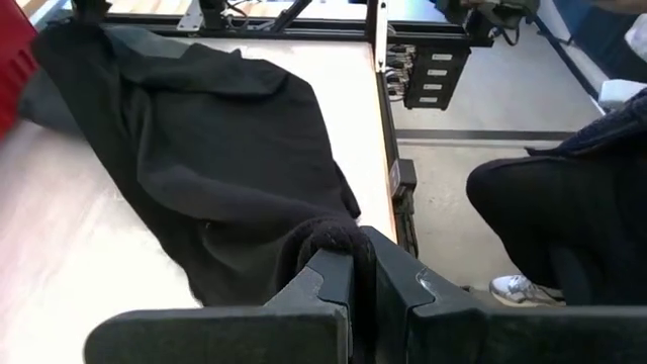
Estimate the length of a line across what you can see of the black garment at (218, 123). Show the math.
True size ≈ 33.5 cm
Edge pixels: (119, 189), (293, 75)
Apparent size = √((293 - 119)² + (189 - 75)²) = 208 px
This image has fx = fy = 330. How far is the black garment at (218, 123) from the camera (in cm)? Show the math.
Distance = focal length · true size / apparent size = 330 · 33.5 / 208 = 53.1 cm
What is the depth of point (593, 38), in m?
2.27
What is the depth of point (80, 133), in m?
0.52
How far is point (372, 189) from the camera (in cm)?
51.3
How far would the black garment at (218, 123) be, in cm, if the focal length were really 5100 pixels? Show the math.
Distance = focal length · true size / apparent size = 5100 · 33.5 / 208 = 821.4 cm
